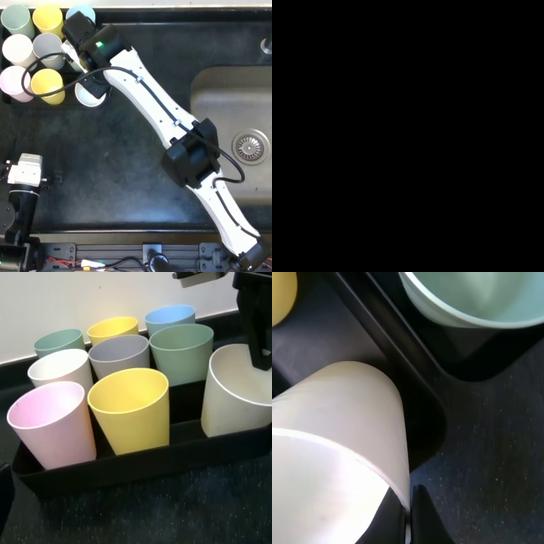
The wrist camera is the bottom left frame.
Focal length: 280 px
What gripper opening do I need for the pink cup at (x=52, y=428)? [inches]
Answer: 2.7 inches.
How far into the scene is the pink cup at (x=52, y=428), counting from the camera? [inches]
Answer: 9.7 inches.
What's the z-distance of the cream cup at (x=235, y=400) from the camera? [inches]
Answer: 9.5 inches.
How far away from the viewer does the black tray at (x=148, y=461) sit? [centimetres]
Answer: 26.9 centimetres.
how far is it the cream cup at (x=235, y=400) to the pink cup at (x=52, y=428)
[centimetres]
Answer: 15.9 centimetres.
